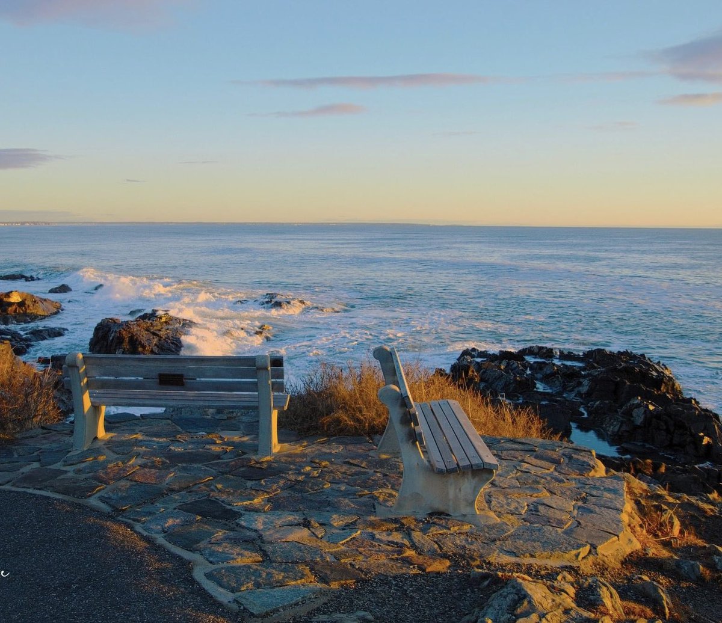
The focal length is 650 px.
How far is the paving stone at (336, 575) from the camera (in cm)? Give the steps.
Opposite edges: (314, 574), (363, 576)
Physical size ~ 29.1 cm
Size in the image = sqrt((363 - 314)**2 + (576 - 574)**2) = 49 px
Depth = focal length * physical size / size in the image = 650 * 29.1 / 49 = 386.0 cm
